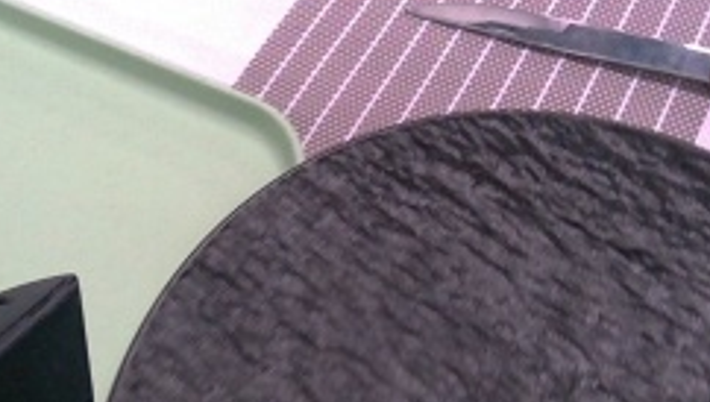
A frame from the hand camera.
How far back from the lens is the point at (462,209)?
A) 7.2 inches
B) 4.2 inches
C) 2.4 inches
A)
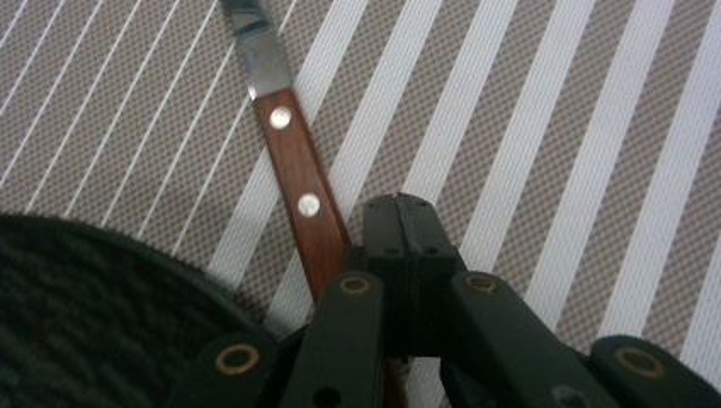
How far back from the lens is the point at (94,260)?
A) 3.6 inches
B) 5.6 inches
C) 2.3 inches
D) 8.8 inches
A)
